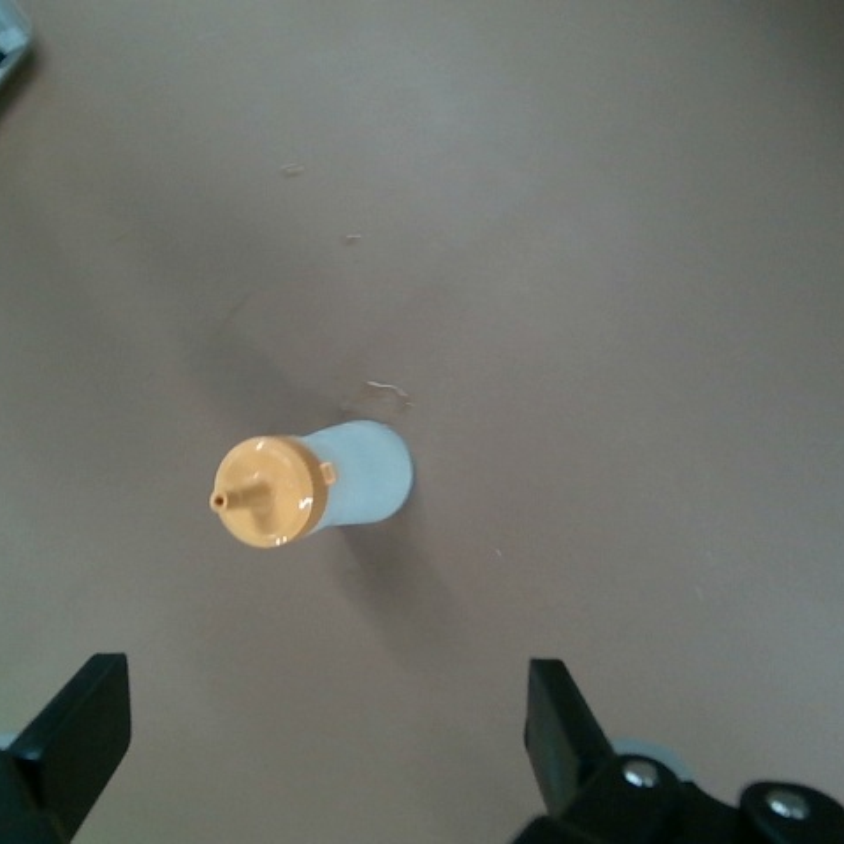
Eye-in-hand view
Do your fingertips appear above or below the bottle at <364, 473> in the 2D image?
below
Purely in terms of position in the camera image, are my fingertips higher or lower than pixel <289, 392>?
lower
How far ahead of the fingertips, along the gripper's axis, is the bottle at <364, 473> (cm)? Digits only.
22.9
